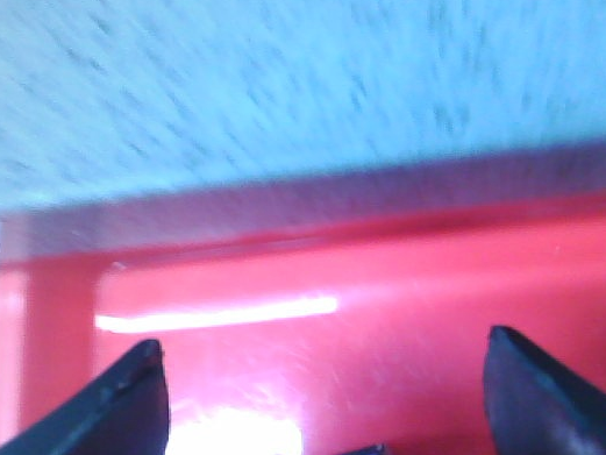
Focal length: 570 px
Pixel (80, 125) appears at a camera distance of 0.13 m.
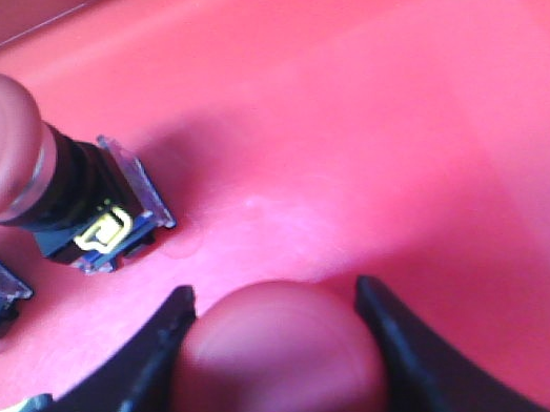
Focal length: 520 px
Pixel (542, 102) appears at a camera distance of 0.16 m.
